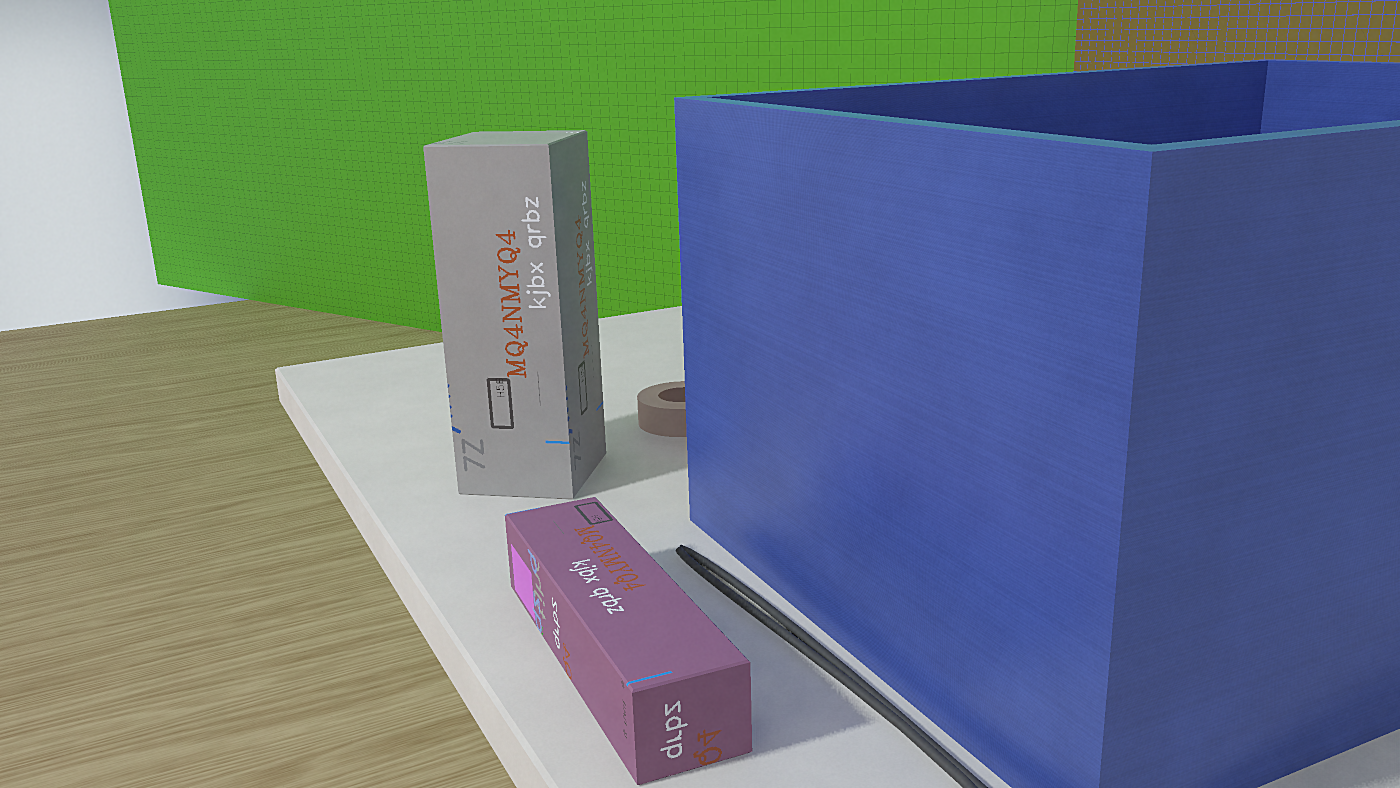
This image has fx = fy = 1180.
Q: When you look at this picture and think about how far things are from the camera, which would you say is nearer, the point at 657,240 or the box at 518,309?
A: the box at 518,309
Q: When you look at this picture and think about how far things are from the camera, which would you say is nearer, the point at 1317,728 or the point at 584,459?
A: the point at 1317,728
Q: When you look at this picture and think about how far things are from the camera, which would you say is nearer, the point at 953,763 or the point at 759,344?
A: the point at 953,763
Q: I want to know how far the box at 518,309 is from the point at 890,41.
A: around 248.7 centimeters
